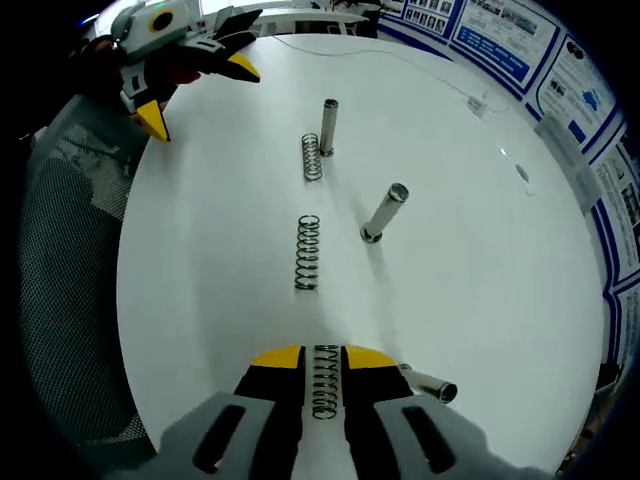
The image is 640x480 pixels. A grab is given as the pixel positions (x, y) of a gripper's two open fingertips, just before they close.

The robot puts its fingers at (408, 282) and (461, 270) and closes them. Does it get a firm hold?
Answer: No

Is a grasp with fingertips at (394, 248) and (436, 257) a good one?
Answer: No

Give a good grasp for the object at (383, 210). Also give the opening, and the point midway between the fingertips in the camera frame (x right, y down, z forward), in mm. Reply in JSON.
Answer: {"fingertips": [[348, 221], [411, 214]], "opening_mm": 47, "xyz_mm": [38, -19, 135]}

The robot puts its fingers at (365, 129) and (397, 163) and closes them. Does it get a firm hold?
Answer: No

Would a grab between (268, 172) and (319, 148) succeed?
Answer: No

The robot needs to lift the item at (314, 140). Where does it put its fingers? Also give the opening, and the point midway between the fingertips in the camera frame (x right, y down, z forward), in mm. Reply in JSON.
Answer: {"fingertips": [[301, 135], [343, 121]], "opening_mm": 45, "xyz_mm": [0, -104, 164]}

